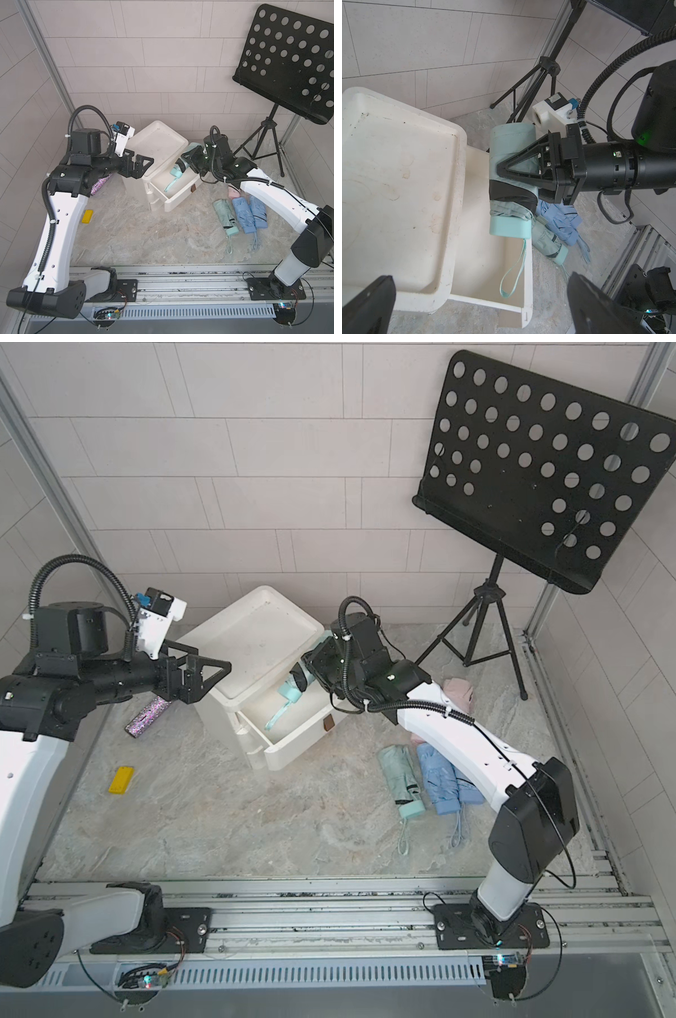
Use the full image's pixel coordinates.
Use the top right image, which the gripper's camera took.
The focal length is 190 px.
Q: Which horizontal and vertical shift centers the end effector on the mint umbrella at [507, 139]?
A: Right by 3.8 cm, up by 0.6 cm.
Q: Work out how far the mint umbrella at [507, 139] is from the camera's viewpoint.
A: 27.8 cm.
